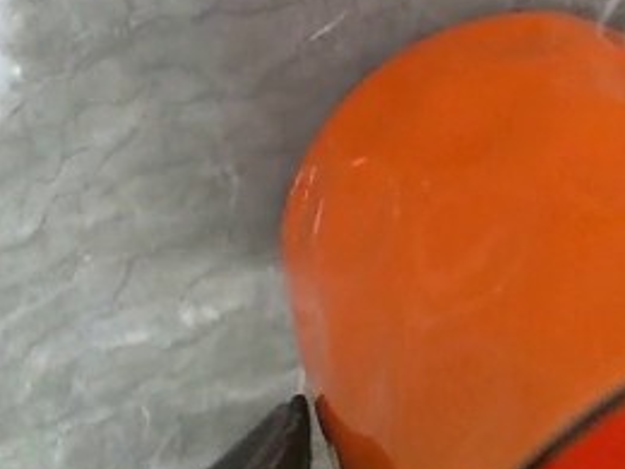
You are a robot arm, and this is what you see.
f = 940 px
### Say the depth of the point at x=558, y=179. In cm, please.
Roughly 11.5 centimetres

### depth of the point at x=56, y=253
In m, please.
Roughly 0.164 metres

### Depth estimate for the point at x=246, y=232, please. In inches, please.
Roughly 6.7 inches

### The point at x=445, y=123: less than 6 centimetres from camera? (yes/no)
No

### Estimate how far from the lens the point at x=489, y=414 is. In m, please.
Roughly 0.100 metres

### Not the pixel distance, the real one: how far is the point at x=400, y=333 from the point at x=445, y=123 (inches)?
Roughly 1.3 inches

